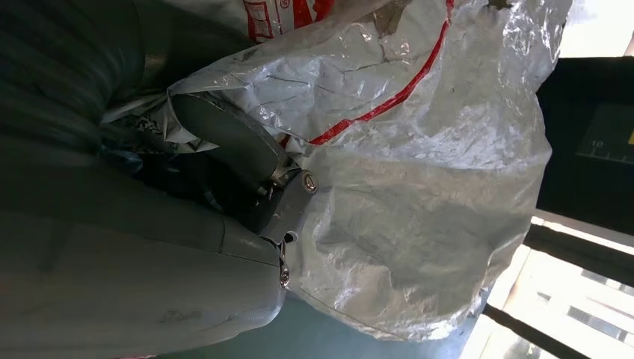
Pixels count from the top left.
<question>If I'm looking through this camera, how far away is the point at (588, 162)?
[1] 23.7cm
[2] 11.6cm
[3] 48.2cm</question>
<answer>1</answer>
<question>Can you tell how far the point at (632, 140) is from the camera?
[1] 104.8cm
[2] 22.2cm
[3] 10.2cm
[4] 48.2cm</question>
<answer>2</answer>
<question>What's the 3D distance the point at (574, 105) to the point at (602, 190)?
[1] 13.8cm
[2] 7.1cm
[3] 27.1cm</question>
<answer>2</answer>
